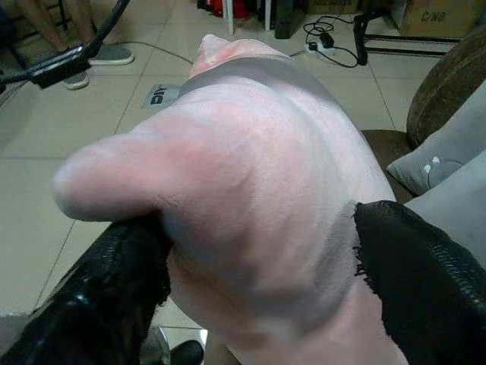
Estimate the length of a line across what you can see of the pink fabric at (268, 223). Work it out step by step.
True span: about 10.5 cm
Endpoints: (190, 316), (352, 125)
Span in the image = sqrt((352 - 190)^2 + (316 - 125)^2) = 250 px
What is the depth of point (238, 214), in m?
0.08
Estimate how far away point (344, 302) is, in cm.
10.6
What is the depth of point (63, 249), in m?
0.91
